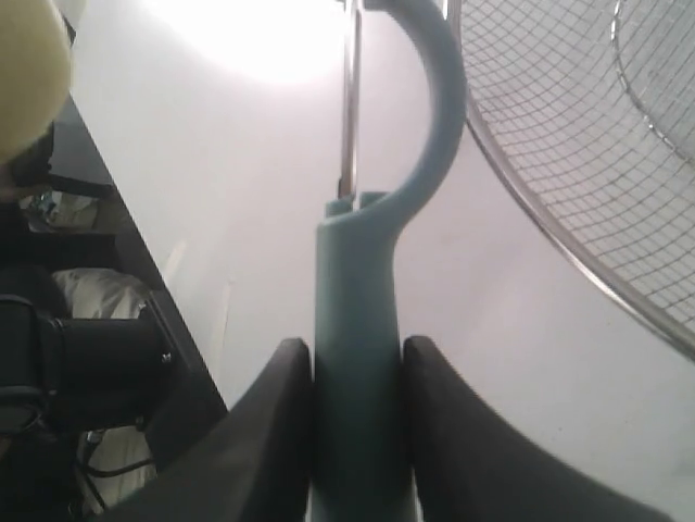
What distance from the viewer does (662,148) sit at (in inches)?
8.73

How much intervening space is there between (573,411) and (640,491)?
37 millimetres

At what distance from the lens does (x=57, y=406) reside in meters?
0.406

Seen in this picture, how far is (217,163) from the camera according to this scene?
48.7 centimetres

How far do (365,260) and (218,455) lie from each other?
0.148 ft

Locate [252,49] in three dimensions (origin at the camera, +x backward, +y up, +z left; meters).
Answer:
(-0.477, 0.167, 0.083)

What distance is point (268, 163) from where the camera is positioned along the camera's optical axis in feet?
1.410

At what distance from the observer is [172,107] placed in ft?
1.897

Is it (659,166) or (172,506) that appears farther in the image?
(659,166)

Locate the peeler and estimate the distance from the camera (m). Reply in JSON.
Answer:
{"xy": [358, 315], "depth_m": 0.102}

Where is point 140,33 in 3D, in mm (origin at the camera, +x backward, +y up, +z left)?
(-680, 257, 258)

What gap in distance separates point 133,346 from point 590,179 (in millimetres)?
367

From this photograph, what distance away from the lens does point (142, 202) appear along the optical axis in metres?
0.590

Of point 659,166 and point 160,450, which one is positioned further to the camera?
point 160,450

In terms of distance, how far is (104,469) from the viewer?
1.645 ft

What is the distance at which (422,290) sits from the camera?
300 millimetres

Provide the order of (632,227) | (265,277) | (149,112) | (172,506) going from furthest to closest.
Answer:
(149,112) > (265,277) > (632,227) > (172,506)

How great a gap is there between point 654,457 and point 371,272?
0.173 meters
